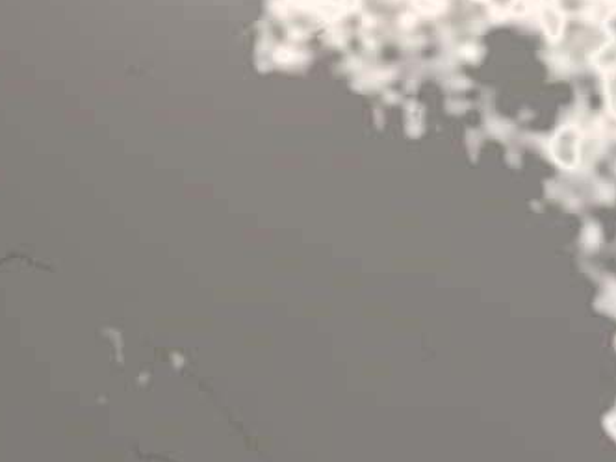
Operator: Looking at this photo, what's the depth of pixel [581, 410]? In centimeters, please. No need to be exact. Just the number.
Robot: 16
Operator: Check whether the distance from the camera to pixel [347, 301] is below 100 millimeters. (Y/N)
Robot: N
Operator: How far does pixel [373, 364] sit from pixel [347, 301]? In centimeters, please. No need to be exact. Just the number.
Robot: 1
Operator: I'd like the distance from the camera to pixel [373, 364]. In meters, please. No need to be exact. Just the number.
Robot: 0.16
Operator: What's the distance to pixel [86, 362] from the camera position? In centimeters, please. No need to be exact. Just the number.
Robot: 17
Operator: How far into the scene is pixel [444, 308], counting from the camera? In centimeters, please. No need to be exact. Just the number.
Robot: 17
